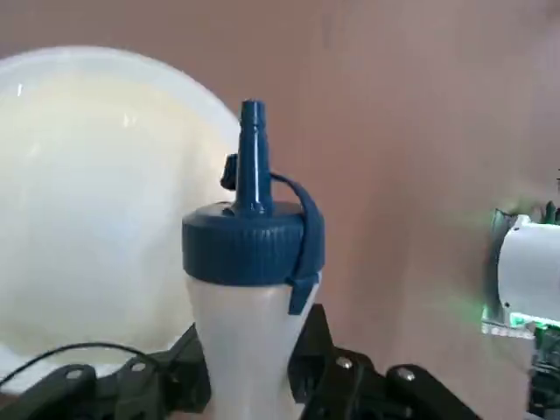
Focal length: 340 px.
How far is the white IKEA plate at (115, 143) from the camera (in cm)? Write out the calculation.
Actual size ≈ 16.2 cm
Edges: (119, 51), (119, 342)
Size in the image = 342 − 51 = 291 px
Depth = focal length × actual size / size in the image = 340 × 16.2 / 291 = 18.9 cm
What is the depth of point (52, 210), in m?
0.176
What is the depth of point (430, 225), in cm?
41.5
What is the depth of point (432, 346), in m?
0.426
